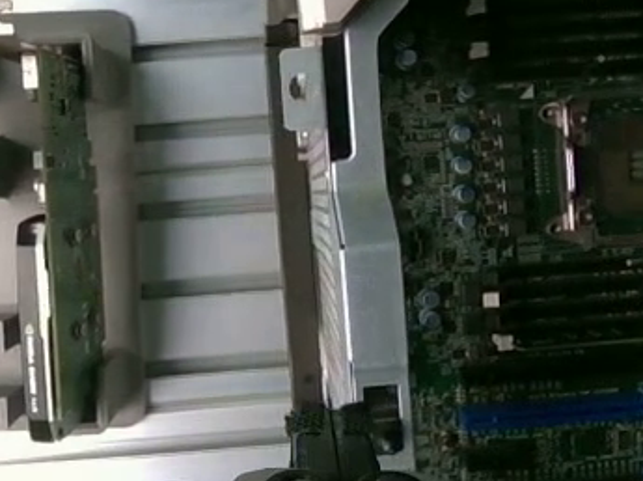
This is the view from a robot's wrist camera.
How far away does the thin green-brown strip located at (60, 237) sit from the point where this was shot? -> 29.4 cm
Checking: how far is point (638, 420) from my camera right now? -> 36.9 cm
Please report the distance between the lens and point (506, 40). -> 34.9 cm
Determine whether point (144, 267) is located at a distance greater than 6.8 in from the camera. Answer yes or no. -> Yes
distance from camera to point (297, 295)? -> 35.7 cm
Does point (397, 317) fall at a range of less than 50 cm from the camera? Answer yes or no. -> Yes
